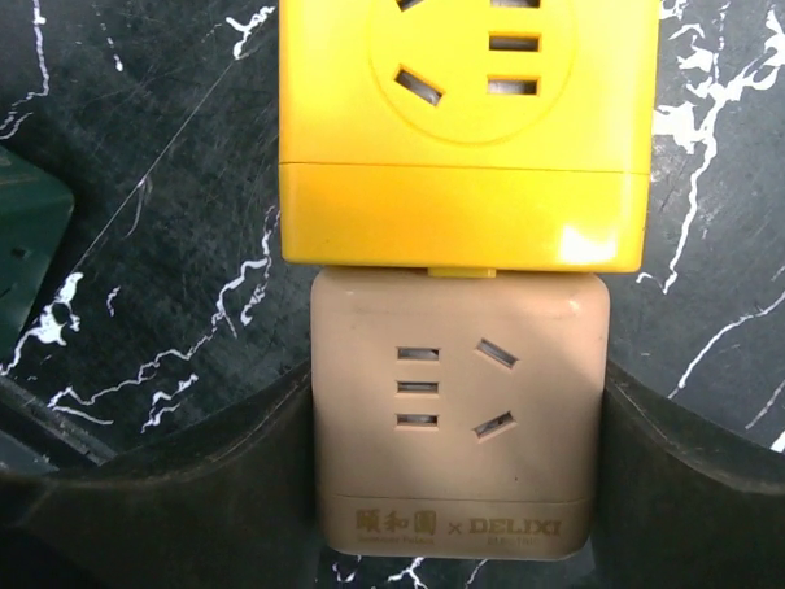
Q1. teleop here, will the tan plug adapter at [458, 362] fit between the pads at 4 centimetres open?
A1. no

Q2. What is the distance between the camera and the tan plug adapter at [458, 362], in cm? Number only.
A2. 10.0

